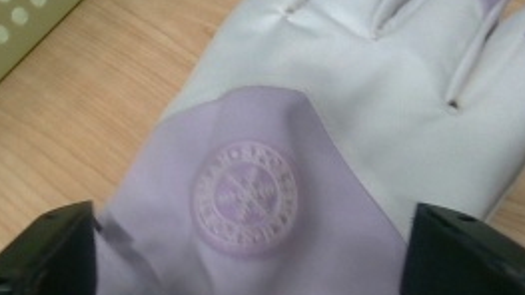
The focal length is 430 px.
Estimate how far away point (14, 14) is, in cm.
23.4
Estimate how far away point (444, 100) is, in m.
0.11
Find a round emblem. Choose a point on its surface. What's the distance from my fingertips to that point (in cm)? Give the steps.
Where the fingertips would meet: pixel (240, 244), depth ≈ 11.2 cm
Round emblem: pixel (244, 192), depth ≈ 9.4 cm
Forward = object depth - fingertip depth = 9.4 - 11.2 = -1.8 cm
Right of the fingertips ≈ -0.1 cm
Down from the fingertips ≈ -1.3 cm
Total distance = √(forward² + right² + down²) = √((-1.8)² + (-0.1)² + (-1.3)²) = 2.2 cm
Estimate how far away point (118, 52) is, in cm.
24.2
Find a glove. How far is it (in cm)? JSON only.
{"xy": [364, 104], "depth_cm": 10.8}
